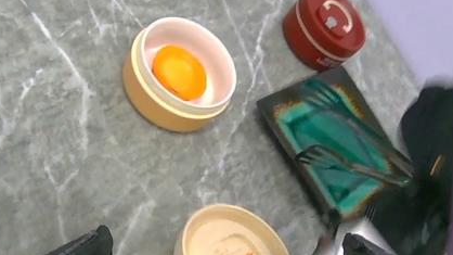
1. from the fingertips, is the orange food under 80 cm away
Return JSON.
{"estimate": true}
